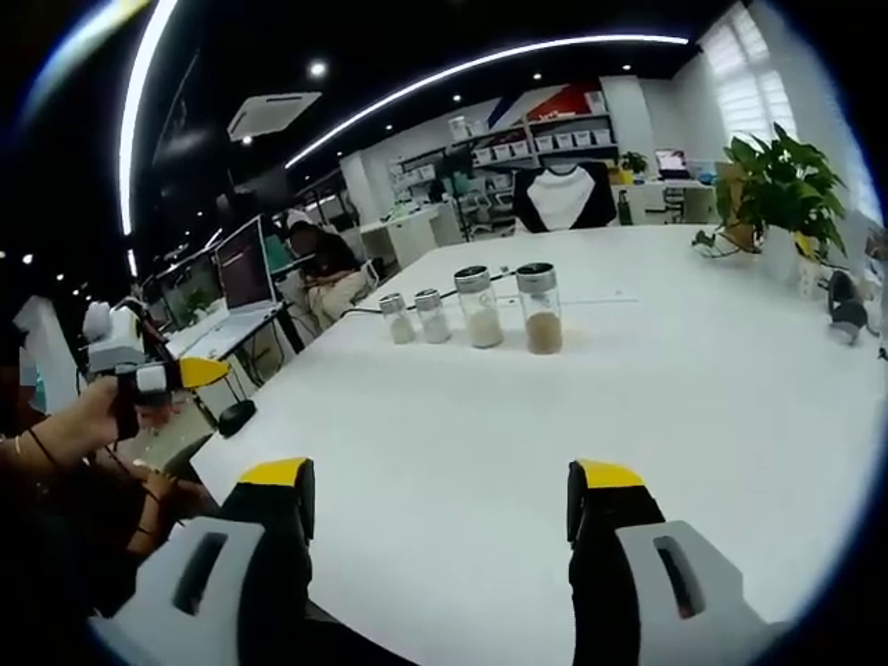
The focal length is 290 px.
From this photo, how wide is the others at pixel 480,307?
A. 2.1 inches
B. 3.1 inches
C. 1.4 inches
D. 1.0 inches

A

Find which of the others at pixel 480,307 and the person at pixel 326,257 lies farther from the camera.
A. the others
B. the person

B

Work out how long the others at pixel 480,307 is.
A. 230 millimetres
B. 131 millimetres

B

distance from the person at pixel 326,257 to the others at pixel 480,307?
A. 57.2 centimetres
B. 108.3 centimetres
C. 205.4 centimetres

C

